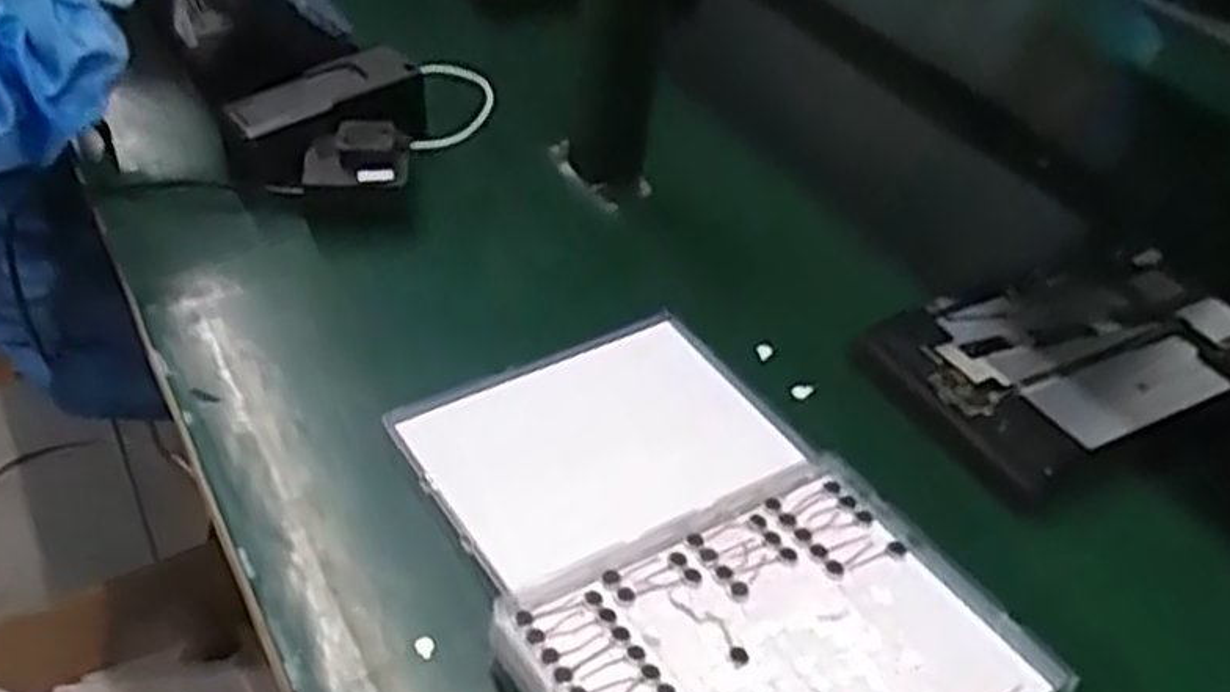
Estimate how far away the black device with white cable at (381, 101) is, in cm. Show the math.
Edges: (234, 171), (493, 85)
Real span ≈ 21.2 cm
Apparent span = sqrt((493 - 234)^2 + (171 - 85)^2) = 273 px
Focal length ≈ 1120 px
Depth = focal length * real span / apparent span = 1120 * 21.2 / 273 = 87.0 cm
